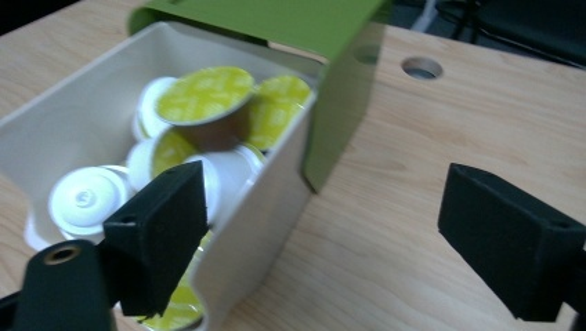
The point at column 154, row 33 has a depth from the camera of 20 cm.
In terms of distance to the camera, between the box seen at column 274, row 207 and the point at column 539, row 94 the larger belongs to the point at column 539, row 94.
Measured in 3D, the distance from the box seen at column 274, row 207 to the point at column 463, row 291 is 15 cm.
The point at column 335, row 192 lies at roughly 26 cm from the camera.
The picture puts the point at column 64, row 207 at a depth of 16 cm.
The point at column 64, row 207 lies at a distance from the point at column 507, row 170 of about 33 cm.
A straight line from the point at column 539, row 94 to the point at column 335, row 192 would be 27 cm long.
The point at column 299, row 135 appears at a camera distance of 16 cm.
